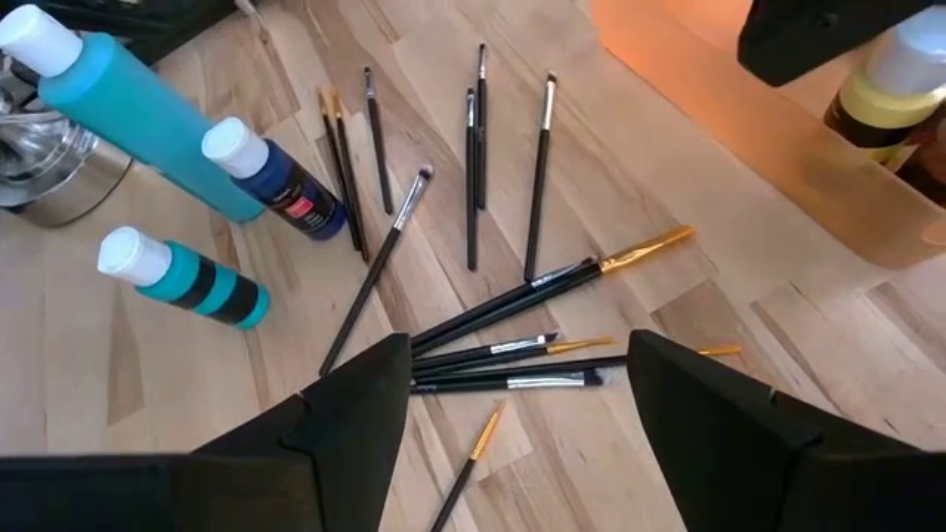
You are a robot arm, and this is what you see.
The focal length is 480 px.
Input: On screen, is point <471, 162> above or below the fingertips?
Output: above
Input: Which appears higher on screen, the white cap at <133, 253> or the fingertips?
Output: the white cap at <133, 253>
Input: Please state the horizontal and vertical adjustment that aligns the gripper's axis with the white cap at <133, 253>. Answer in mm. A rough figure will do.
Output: left 190 millimetres, down 24 millimetres
